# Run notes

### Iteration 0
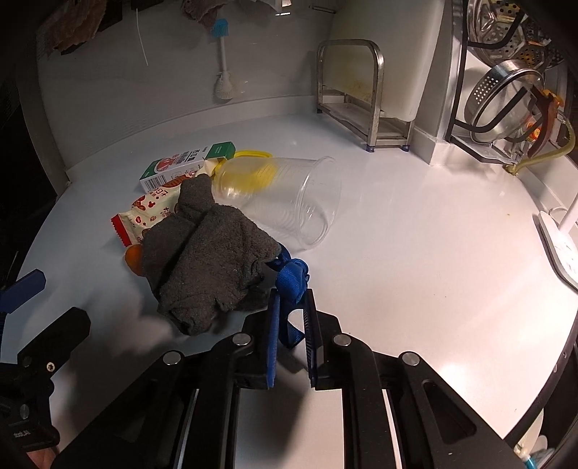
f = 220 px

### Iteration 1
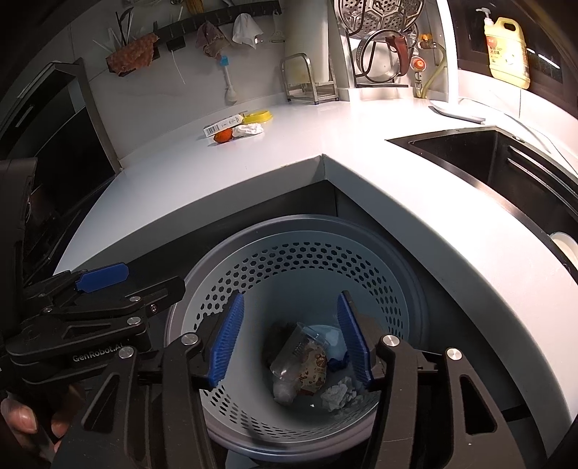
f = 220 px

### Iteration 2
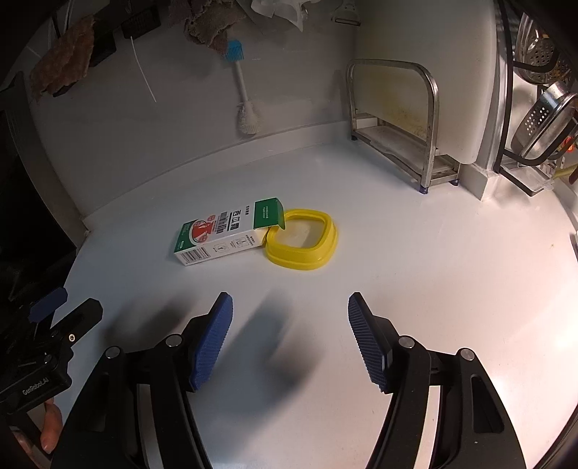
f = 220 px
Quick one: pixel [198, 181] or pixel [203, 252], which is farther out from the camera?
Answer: Pixel [198, 181].
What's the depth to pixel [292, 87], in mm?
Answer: ~326mm.
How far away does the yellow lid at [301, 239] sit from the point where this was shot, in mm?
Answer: ~235mm.
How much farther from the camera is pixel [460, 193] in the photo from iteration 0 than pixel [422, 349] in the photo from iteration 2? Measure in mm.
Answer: 161mm.
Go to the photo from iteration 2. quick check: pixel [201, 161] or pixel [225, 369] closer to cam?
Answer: Pixel [225, 369].
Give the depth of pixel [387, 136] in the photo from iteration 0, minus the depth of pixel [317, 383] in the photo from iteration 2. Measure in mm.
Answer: 146mm.
